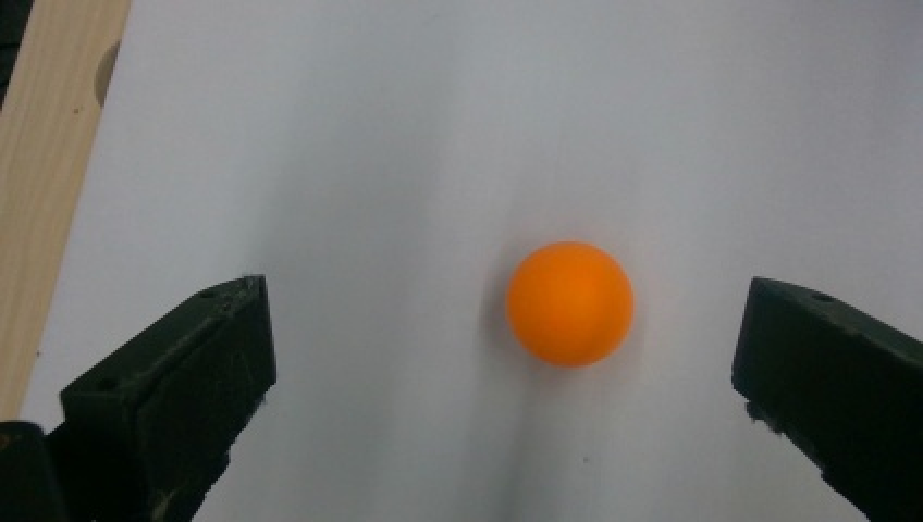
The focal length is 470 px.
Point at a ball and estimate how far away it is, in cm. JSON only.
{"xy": [571, 301], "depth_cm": 13.9}
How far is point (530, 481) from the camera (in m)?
0.17
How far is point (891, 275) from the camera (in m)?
0.16
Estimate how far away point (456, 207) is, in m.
0.19
